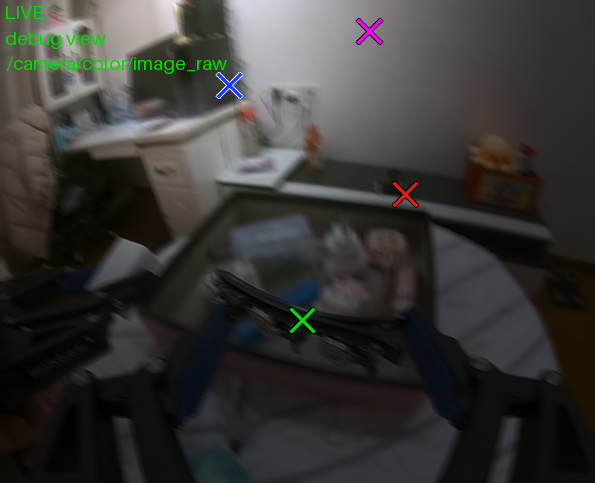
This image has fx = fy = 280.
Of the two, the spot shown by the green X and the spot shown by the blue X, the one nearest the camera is the spot shown by the green X.
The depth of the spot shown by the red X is 1060mm.
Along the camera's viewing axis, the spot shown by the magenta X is 926mm out.
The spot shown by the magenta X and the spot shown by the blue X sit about 712mm from each other.
